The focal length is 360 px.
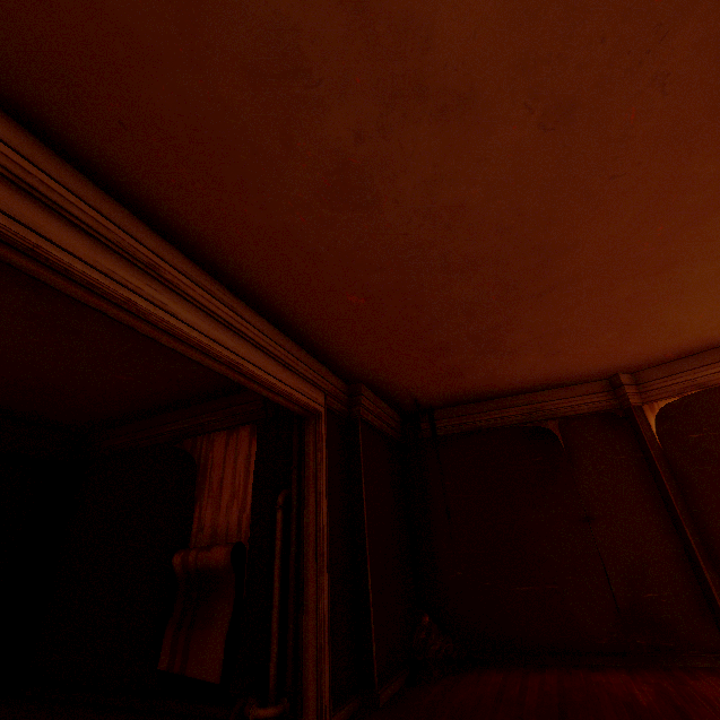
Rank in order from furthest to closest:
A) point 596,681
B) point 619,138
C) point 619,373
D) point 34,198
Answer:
point 619,373 > point 596,681 > point 619,138 > point 34,198

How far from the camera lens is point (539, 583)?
17.6ft

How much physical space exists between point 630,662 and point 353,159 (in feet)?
22.1

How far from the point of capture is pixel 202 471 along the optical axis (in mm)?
5513

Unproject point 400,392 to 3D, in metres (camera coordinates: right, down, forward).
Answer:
(0.69, 0.56, 6.14)

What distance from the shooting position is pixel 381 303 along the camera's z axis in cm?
393

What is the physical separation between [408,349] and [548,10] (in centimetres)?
344

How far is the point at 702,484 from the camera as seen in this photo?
510 centimetres

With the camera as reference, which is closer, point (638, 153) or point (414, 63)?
point (414, 63)

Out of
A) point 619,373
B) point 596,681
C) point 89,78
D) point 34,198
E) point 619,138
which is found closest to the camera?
point 89,78

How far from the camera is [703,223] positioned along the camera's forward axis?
3198 millimetres

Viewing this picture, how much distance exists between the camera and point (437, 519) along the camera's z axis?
20.3 ft

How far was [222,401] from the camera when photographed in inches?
229

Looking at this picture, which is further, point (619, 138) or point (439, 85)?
point (619, 138)

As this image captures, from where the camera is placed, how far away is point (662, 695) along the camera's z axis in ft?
12.2

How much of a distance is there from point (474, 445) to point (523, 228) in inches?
172

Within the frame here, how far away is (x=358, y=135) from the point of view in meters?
2.35

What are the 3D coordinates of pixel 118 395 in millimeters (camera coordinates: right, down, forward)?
(-3713, 538, 5544)

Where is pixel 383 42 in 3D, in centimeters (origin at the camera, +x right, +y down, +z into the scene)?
(13, -169, 193)

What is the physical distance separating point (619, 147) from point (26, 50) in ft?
11.8

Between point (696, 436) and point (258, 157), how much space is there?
6.76 meters

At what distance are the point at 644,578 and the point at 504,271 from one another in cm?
483
